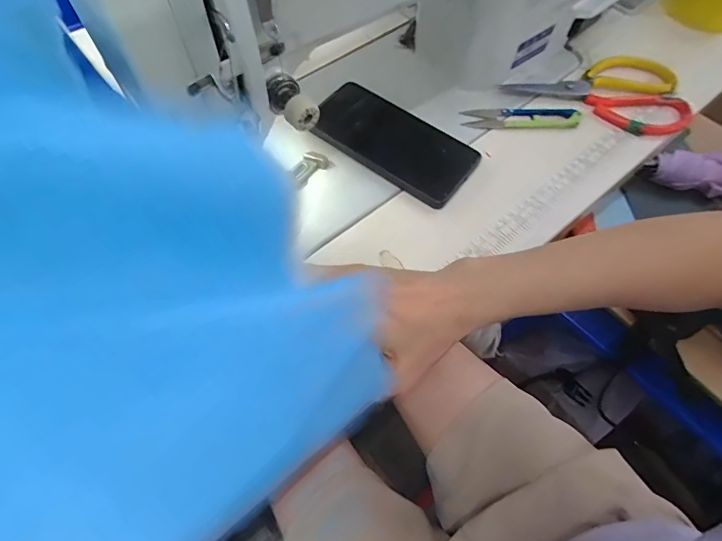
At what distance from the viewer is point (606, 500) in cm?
42.1

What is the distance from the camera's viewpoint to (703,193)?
681 mm

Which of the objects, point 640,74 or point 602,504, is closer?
point 602,504

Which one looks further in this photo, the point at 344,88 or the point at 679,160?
the point at 679,160

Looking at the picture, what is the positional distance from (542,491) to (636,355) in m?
0.26

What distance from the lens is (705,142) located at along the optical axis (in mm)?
743

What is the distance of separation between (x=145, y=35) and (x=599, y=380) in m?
0.75

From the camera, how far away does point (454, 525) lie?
1.528 ft

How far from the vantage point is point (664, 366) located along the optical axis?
561 mm

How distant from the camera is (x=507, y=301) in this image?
0.917ft

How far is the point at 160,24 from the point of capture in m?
0.21

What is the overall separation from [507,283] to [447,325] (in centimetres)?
5.0

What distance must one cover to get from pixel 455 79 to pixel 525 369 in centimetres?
56.1

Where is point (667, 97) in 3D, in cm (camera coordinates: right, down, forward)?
(33.0, -18.6, 46.2)

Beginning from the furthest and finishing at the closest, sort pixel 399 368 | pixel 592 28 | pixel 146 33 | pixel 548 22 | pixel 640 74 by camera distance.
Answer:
pixel 592 28, pixel 640 74, pixel 548 22, pixel 399 368, pixel 146 33

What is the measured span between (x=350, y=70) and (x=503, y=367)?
586mm

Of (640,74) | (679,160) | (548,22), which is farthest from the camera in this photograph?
(679,160)

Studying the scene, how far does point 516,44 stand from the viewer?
0.42 m

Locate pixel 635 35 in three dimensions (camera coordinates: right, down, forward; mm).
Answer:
(385, -330, 602)

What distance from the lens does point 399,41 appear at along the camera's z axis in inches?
19.07

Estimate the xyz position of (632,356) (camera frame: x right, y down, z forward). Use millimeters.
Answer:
(367, 116, 580)

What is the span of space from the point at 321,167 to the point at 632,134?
1.038ft

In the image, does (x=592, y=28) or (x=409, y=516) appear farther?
(x=592, y=28)
